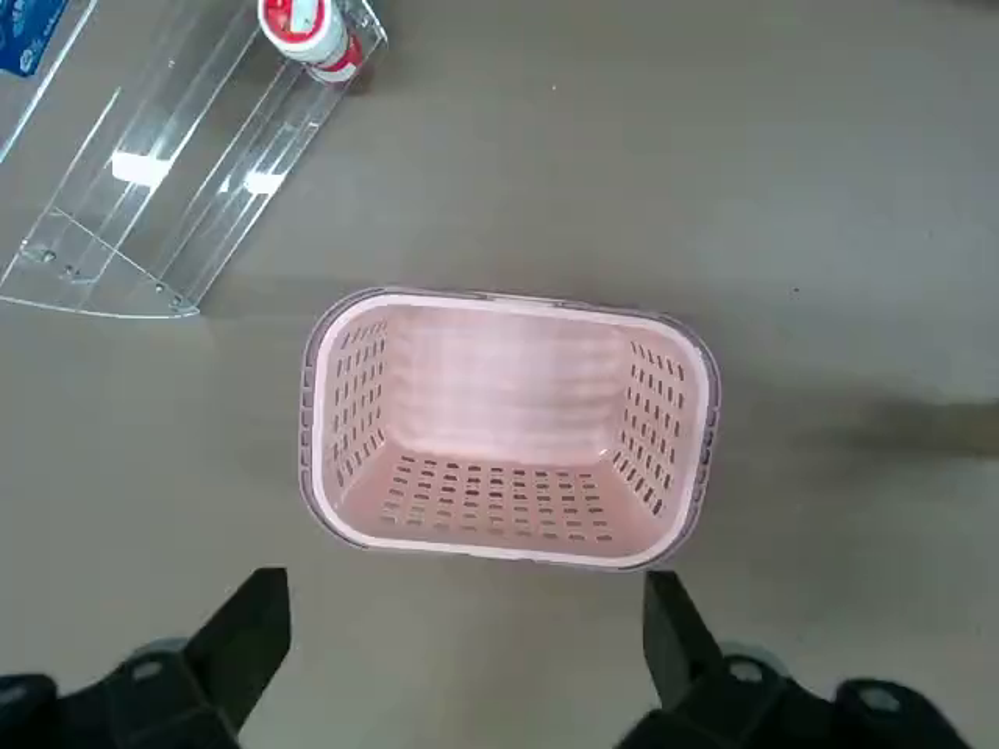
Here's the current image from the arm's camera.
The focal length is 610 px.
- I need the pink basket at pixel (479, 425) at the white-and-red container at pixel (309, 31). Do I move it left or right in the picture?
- Left.
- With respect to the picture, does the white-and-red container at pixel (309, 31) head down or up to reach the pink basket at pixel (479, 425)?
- Down.
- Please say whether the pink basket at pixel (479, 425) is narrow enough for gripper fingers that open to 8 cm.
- No.
